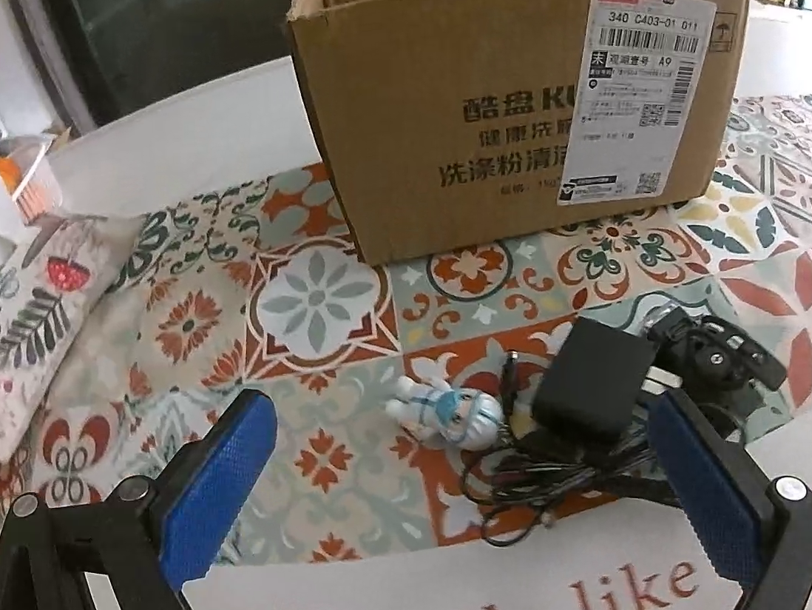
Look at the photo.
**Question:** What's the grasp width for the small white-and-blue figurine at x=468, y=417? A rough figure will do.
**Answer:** 2 cm

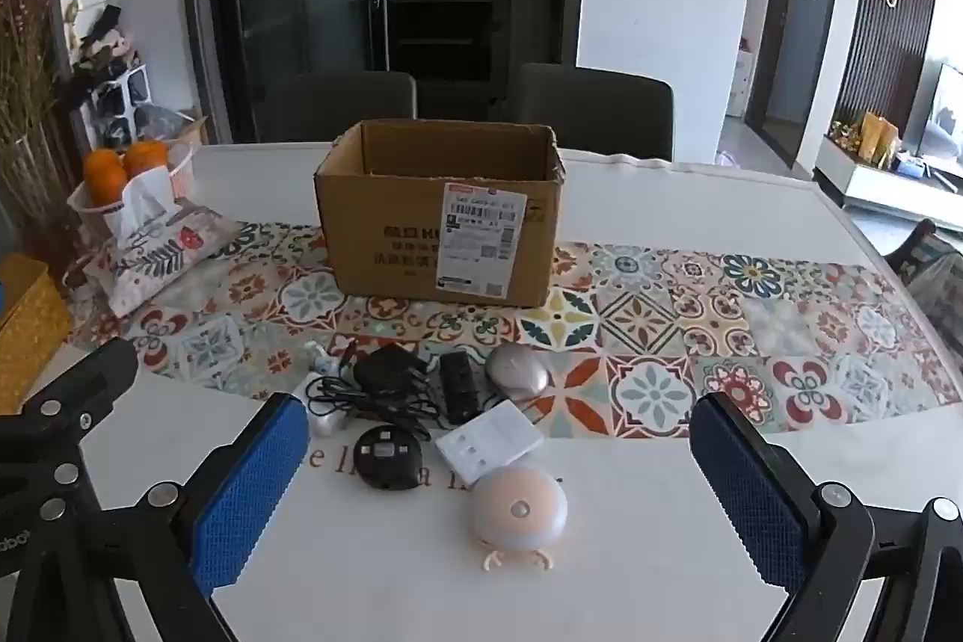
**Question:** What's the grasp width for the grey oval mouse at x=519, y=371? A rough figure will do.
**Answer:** 6 cm

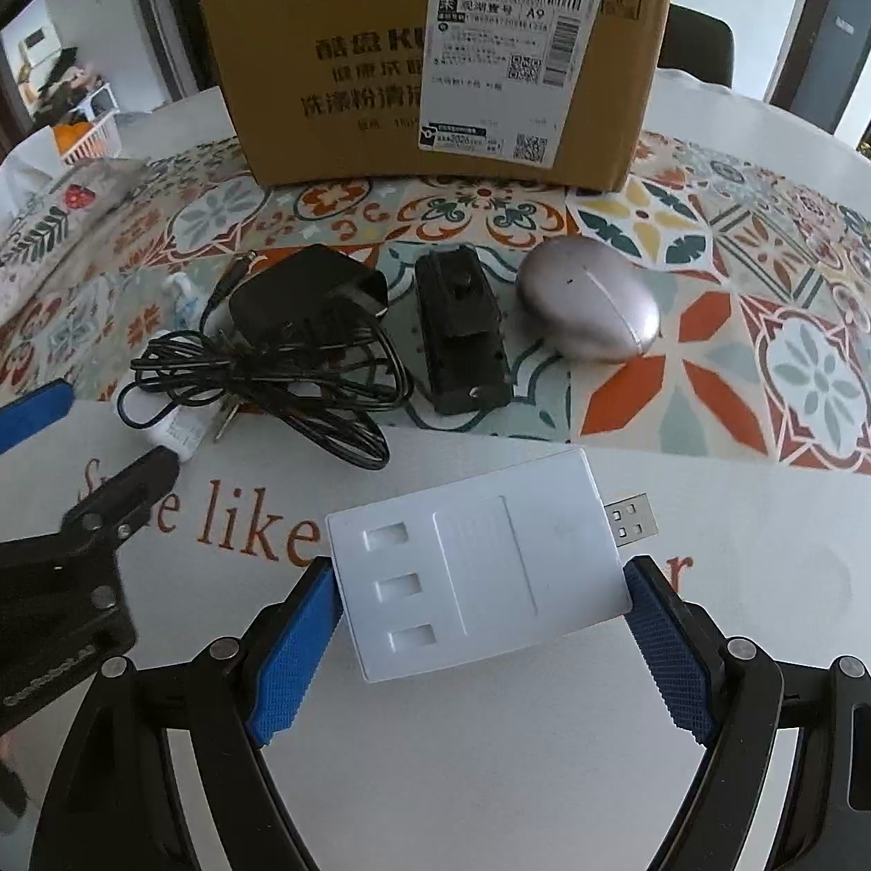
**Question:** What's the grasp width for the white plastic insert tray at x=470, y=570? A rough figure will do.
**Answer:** 5 cm

